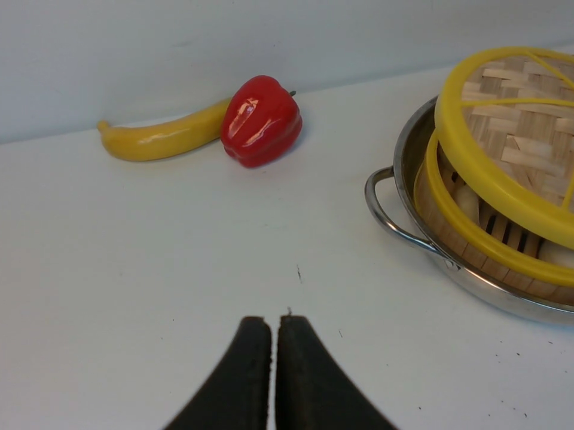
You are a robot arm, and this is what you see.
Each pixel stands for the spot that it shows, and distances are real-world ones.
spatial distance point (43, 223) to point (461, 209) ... 16 inches
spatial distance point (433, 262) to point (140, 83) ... 15 inches
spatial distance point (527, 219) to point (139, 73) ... 17 inches
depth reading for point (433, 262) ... 19 inches
